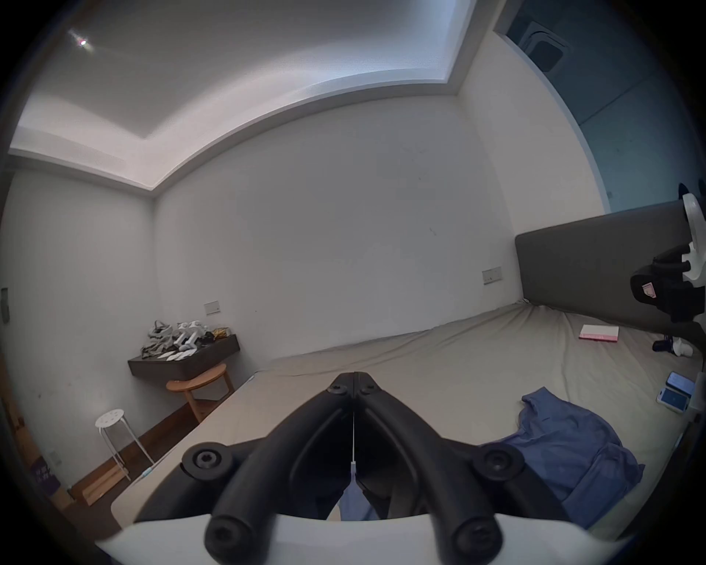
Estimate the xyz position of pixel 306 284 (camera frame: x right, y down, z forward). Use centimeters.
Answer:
(-32.3, 0.5, 141.5)

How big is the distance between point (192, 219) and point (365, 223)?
1549mm

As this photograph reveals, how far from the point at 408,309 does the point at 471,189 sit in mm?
996

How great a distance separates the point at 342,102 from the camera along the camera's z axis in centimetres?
126.1

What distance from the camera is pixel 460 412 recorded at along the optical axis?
515 mm

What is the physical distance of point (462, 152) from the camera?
1261 mm

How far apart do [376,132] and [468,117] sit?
33.32 inches

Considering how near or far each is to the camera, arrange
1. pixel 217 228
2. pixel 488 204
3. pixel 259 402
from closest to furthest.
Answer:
pixel 259 402 < pixel 488 204 < pixel 217 228

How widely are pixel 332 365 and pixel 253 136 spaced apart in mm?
1906

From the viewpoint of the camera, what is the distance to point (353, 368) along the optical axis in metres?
1.05

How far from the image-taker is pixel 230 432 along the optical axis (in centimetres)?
59.7

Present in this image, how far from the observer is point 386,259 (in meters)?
1.36

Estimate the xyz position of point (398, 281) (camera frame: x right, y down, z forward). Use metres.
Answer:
(0.301, -0.009, 1.364)

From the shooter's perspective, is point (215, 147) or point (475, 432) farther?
point (215, 147)

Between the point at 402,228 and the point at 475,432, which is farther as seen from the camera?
the point at 402,228

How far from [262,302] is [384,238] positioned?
983 mm

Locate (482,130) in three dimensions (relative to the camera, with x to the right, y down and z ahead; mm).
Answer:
(1031, -1222, 1159)

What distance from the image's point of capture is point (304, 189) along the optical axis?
1.38m

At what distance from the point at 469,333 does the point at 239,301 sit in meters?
1.62

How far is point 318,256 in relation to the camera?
54.98 inches

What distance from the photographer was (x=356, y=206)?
53.37 inches

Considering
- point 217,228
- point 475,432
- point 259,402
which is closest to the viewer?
point 475,432

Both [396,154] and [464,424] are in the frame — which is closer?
[464,424]
